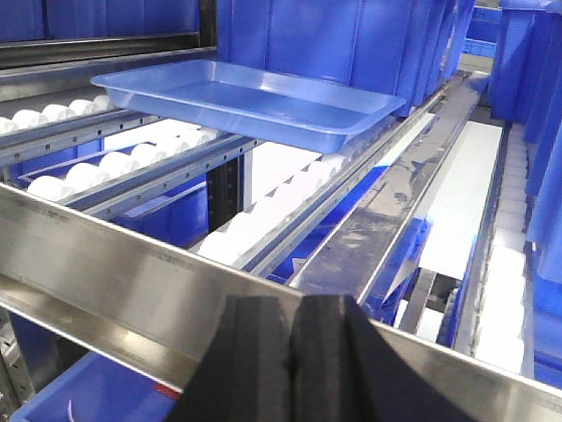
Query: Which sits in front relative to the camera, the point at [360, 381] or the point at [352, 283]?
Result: point at [360, 381]
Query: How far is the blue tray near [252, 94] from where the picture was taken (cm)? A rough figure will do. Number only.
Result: 70
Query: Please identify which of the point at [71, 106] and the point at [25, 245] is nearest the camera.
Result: point at [25, 245]
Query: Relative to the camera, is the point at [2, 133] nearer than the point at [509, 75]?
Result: Yes
